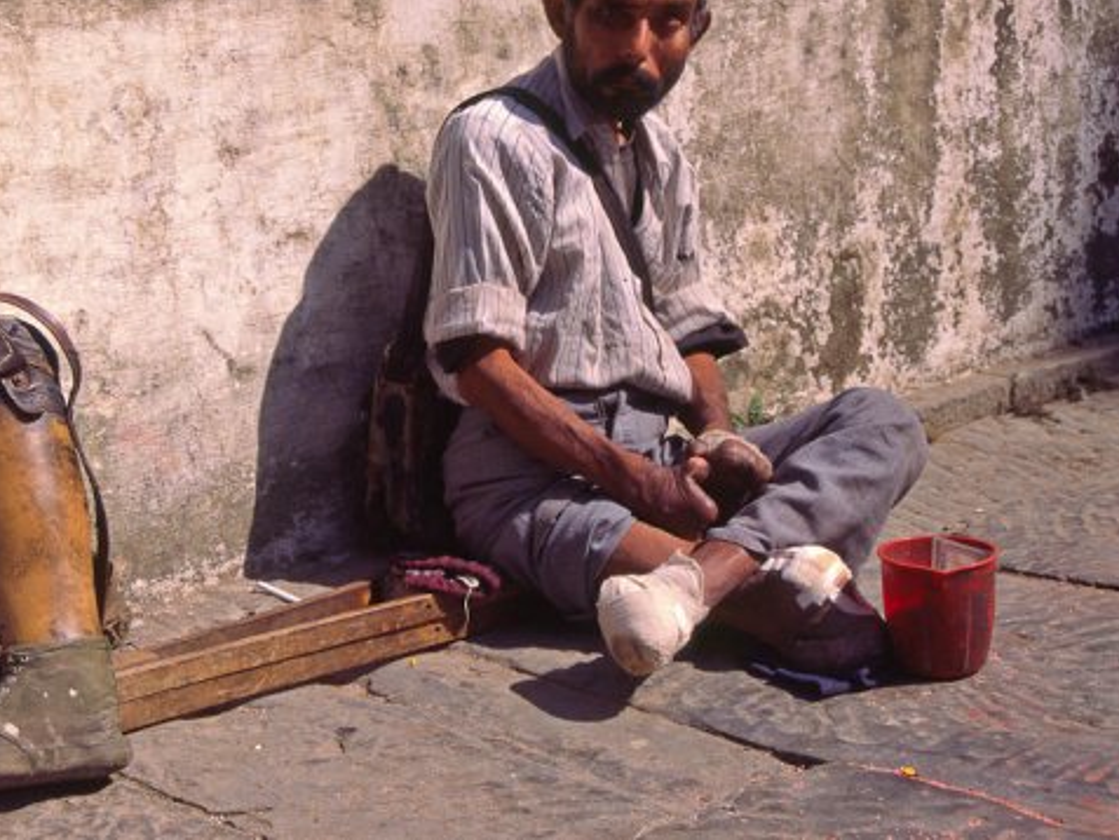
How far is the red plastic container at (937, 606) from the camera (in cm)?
350.4
